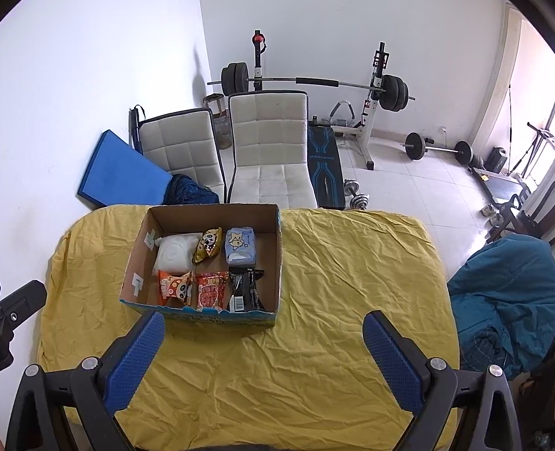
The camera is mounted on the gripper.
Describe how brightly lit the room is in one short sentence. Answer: The room is brightly lit.
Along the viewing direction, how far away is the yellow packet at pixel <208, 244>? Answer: 56.4 centimeters
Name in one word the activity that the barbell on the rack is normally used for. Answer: Weightlifting
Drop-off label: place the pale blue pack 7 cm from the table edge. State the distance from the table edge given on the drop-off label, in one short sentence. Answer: The label gives a distance of 7 cm.
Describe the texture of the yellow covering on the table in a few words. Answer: Wrinkled and creased
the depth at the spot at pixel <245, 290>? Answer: 50.8 centimeters
